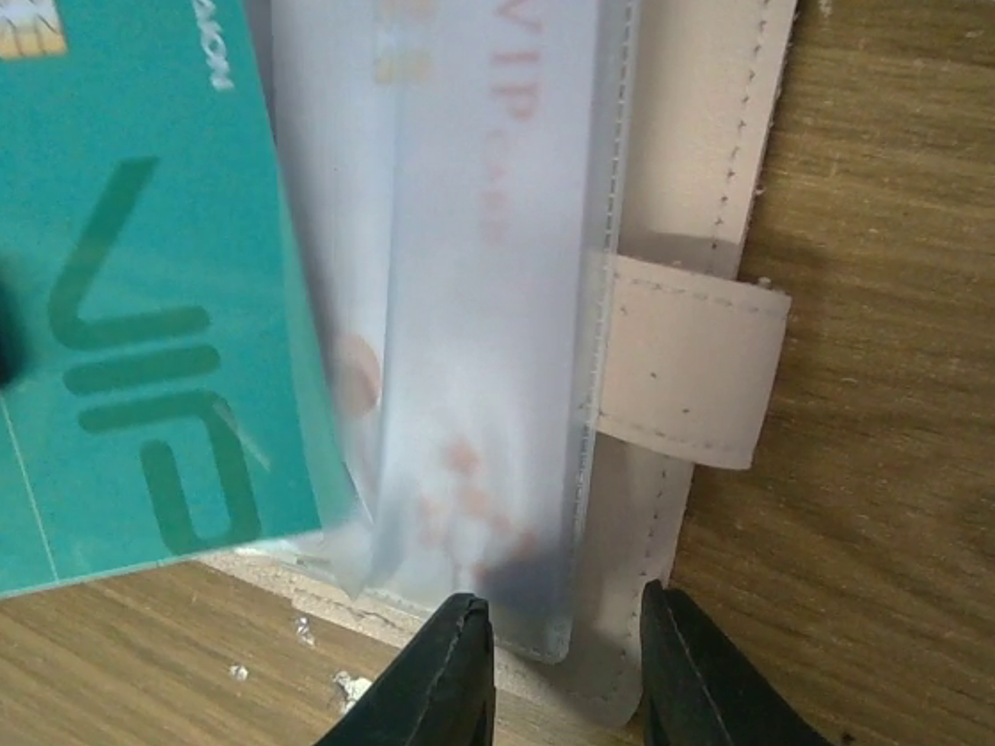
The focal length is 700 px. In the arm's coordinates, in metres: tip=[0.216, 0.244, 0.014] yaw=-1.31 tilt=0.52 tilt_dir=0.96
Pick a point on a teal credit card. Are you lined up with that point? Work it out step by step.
Teal credit card: pixel (164, 416)
Spot straight below the gripper: (575, 624)
Error right in the image ≈ -0.052 m
Error up in the image ≈ 0.030 m
Image right, in the arm's axes = (cos(yaw), sin(yaw)) = (cos(-1.31), sin(-1.31)) = (0.258, -0.966)
Image up, in the arm's axes = (-sin(yaw), cos(yaw)) = (0.966, 0.258)
Move = error right × image right + error up × image up = -0.052 × (0.258, -0.966) + 0.030 × (0.966, 0.258) = (0.016, 0.058) m
Target = tip + move = (0.216, 0.244) + (0.016, 0.058) = (0.232, 0.302) m
Distance to move = √(0.016² + 0.058²) = 0.060 m
Lined up (within 0.02 m)? 0.060 ≥ 0.02, so no
